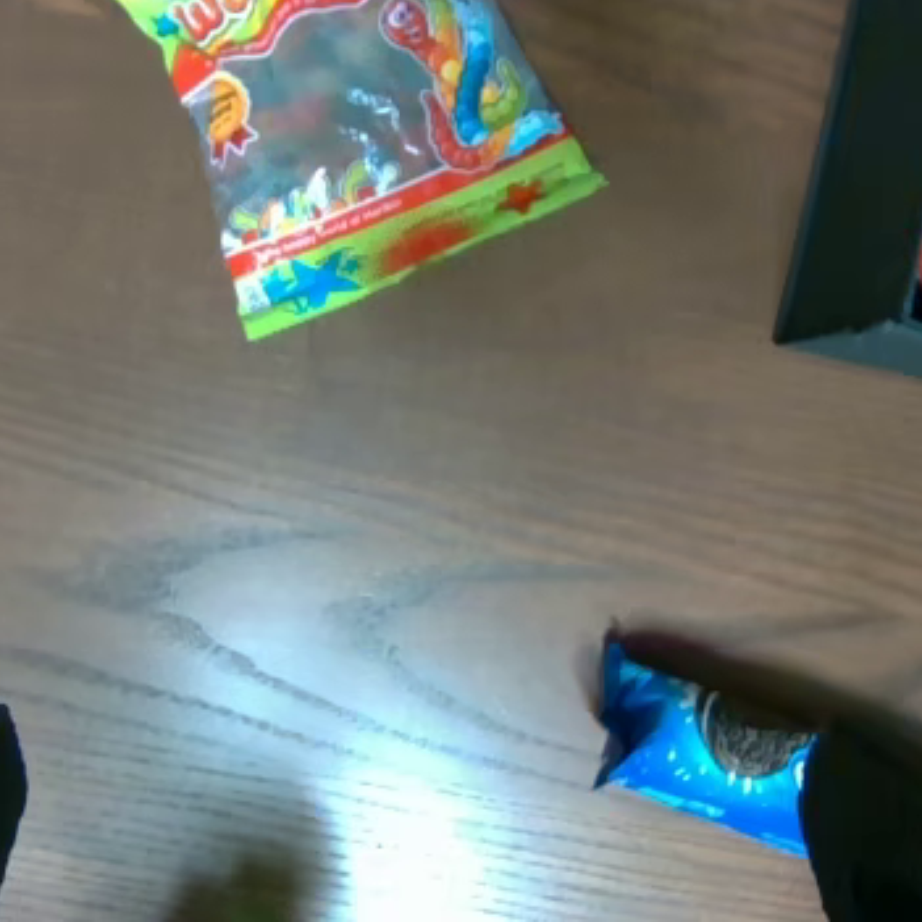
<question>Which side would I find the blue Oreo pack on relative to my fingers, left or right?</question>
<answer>Right.</answer>
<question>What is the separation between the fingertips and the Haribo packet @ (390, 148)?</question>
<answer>24.6 cm.</answer>
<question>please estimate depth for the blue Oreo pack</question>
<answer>29.7 cm.</answer>
